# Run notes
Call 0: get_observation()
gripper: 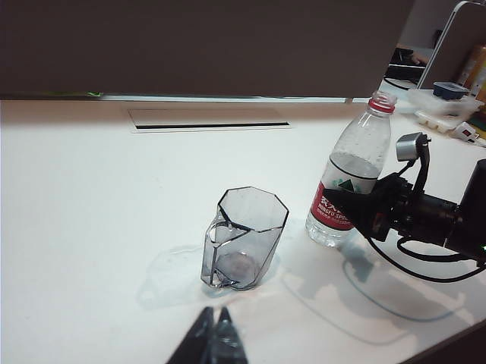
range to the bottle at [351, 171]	17.0 inches.
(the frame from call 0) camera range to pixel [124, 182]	21.1 inches.
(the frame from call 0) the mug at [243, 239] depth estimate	13.9 inches.
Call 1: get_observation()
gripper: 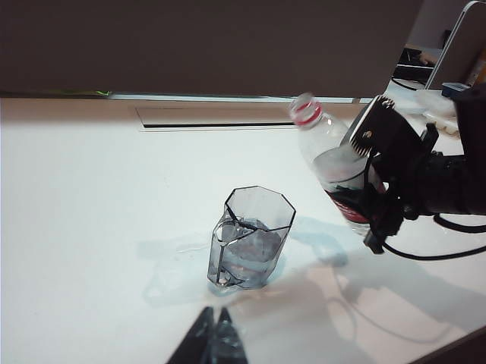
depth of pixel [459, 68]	46.1 inches.
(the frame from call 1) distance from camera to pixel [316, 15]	32.6 inches.
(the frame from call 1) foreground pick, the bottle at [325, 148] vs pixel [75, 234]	The bottle at [325, 148].
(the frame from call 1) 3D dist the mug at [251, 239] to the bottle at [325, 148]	4.8 inches.
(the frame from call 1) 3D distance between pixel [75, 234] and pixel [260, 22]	23.8 inches.
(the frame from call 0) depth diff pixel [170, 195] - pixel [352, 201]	3.9 inches.
